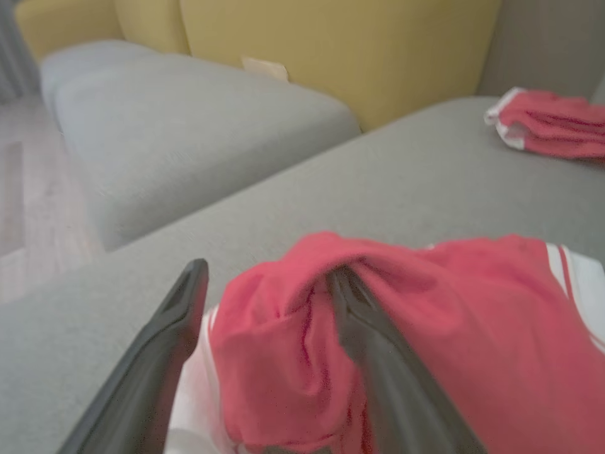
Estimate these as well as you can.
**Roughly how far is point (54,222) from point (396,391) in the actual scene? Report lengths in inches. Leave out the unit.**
50.8

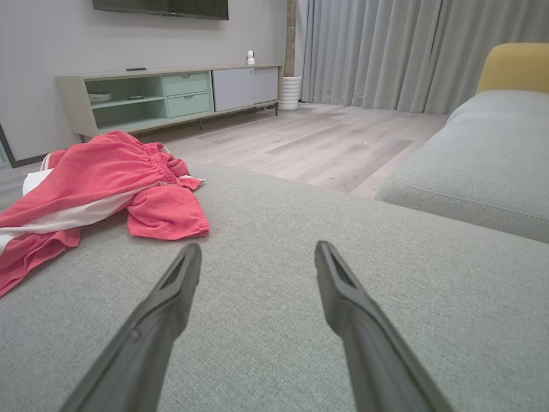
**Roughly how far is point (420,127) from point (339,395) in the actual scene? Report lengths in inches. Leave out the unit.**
116.6

